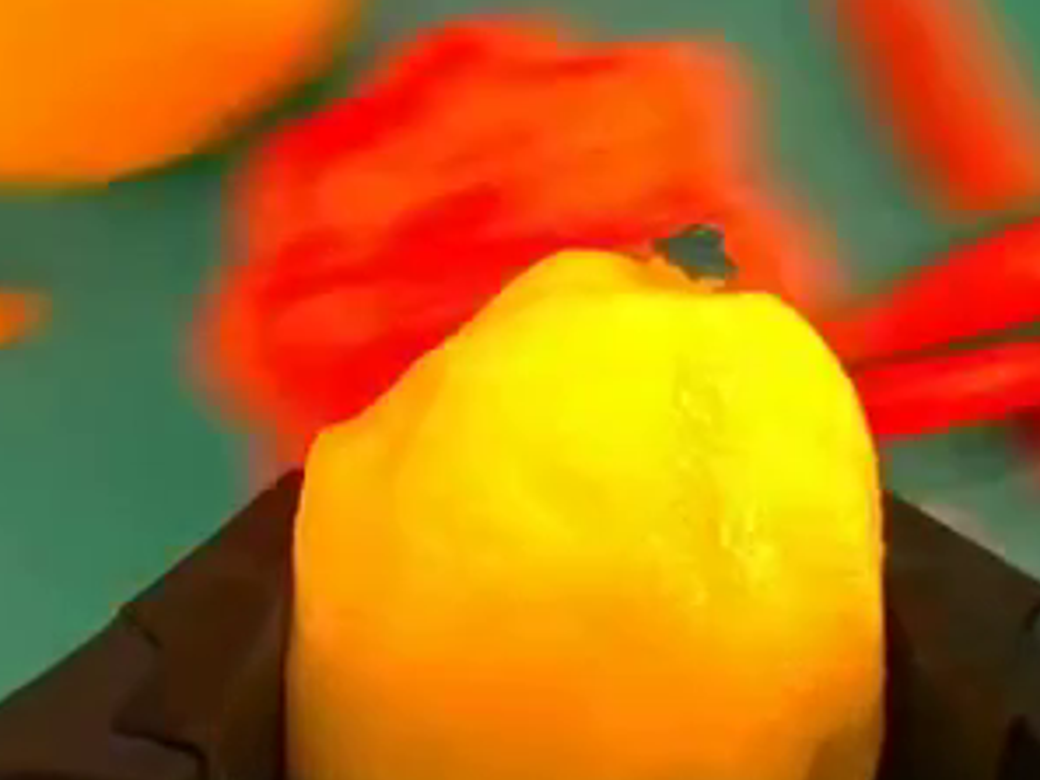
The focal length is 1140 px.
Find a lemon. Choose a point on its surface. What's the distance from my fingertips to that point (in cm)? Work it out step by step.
Where the fingertips would meet: pixel (491, 523), depth ≈ 10.9 cm
Lemon: pixel (586, 669), depth ≈ 7.0 cm
Forward = object depth - fingertip depth = 7.0 - 10.9 = -3.9 cm
Right of the fingertips ≈ 0.2 cm
Down from the fingertips ≈ 0.2 cm
Straight-line distance = √(forward² + right² + down²) = √((-3.9)² + 0.2² + 0.2²) = 3.9 cm
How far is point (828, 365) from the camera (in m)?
0.083
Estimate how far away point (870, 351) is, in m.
0.192
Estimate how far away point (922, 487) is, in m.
0.201
